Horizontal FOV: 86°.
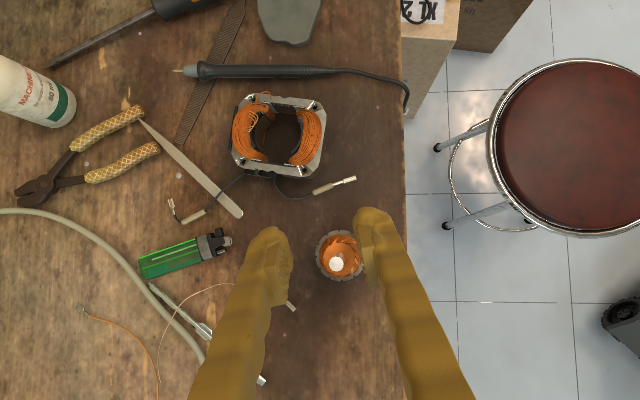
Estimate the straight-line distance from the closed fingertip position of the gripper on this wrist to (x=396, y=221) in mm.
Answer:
141

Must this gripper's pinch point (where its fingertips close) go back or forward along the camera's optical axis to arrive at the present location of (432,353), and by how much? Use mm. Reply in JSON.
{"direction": "back", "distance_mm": 95}

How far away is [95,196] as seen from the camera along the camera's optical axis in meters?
0.33

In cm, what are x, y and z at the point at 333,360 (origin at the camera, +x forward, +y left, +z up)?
(29.1, -1.1, -13.6)

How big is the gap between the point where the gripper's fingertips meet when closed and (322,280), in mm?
135

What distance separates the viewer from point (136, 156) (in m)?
0.31

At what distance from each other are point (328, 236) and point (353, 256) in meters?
0.04

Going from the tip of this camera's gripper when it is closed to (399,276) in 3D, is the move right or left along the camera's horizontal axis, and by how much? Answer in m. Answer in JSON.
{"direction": "right", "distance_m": 0.025}

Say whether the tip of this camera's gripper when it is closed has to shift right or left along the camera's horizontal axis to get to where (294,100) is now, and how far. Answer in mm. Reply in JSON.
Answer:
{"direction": "left", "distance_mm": 22}

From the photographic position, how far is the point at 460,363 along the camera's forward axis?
93.4 cm

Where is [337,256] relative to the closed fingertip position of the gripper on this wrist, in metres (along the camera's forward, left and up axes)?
(0.019, -0.009, -0.010)

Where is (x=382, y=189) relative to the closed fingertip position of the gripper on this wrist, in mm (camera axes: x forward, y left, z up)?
(129, -54, 30)

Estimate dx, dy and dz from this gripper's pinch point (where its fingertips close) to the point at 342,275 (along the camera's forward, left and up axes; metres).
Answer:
(0.073, -0.015, -0.033)

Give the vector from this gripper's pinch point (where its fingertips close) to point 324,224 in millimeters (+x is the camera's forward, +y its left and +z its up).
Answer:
(131, -3, 0)

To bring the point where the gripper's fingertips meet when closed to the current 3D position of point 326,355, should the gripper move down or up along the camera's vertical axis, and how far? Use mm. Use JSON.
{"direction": "down", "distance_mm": 111}

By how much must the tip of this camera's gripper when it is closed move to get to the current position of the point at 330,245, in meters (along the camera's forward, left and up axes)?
(0.057, -0.006, -0.009)

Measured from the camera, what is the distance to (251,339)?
0.10 m

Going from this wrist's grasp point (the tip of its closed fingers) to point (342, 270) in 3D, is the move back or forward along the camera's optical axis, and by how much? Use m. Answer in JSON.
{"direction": "forward", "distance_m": 0.055}

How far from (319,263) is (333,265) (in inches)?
2.86

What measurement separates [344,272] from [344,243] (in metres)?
0.02
